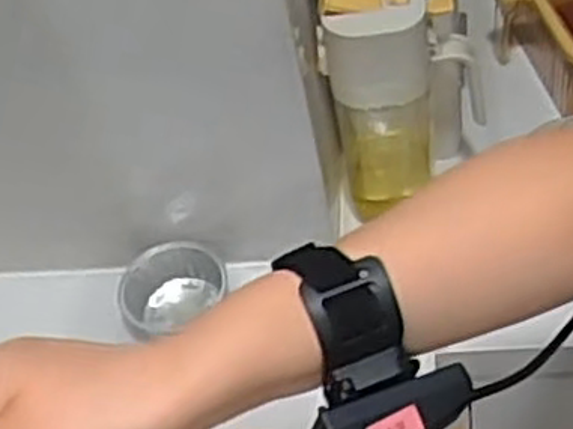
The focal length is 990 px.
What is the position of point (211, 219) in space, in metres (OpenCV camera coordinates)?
(-0.056, 0.004, 0.759)

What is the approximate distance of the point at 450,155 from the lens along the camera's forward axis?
0.818m

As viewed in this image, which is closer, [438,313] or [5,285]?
[438,313]

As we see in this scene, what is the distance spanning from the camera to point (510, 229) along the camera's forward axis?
1.300ft

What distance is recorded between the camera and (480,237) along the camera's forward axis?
1.308ft

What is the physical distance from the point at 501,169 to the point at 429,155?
1.357 feet

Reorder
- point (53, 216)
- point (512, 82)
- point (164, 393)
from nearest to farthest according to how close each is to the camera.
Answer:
point (164, 393) < point (53, 216) < point (512, 82)

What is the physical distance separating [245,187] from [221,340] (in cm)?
34.3

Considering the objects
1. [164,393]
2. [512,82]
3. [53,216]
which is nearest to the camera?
[164,393]

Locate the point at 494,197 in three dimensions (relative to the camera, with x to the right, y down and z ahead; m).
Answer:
(0.084, -0.007, 0.395)

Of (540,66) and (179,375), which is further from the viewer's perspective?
(540,66)

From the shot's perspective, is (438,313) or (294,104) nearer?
(438,313)

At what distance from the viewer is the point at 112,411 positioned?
37.6cm

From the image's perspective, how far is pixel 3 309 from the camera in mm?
806

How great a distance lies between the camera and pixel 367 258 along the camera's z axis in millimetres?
397

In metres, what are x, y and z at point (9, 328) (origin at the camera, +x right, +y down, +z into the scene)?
(-0.216, 0.091, 0.807)

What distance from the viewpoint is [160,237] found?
769 mm

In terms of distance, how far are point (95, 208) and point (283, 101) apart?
178 millimetres

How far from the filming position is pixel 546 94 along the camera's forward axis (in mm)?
855

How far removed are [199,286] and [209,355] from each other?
0.392 meters

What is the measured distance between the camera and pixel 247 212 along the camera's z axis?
0.741 metres
